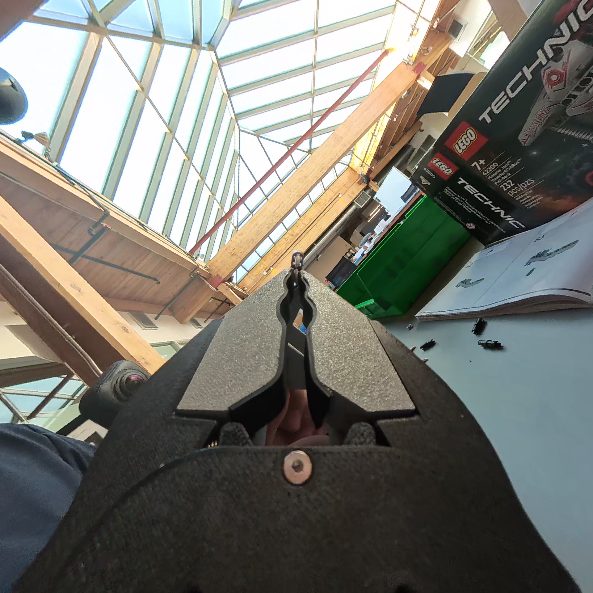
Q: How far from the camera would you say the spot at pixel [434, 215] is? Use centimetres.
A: 42.3
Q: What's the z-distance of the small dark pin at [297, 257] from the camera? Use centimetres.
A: 14.7
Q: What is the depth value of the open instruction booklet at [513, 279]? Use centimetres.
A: 21.2
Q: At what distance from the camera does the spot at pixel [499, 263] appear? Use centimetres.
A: 26.1
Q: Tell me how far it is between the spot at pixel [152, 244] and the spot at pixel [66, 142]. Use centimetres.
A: 143.0
